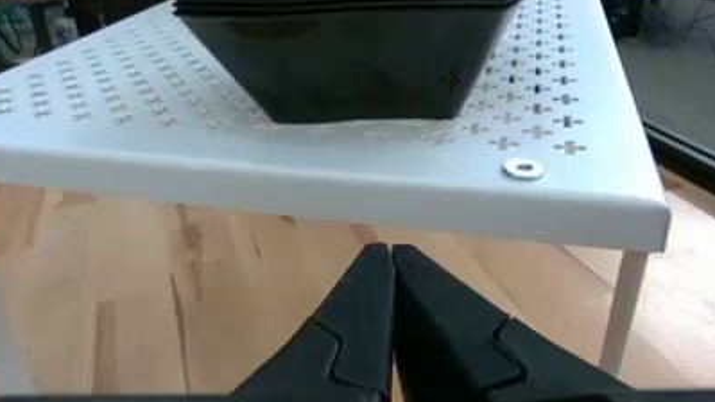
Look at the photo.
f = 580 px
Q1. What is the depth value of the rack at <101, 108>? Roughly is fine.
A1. 19 centimeters

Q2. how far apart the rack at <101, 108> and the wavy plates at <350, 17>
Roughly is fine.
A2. 10 centimeters

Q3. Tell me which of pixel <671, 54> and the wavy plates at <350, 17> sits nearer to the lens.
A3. The wavy plates at <350, 17>

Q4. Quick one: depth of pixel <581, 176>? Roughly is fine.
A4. 13 centimeters

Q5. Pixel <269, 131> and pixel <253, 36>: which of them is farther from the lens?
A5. Pixel <269, 131>

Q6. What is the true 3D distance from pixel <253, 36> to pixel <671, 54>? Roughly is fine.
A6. 363 centimeters

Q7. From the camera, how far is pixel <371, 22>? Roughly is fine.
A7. 13 centimeters

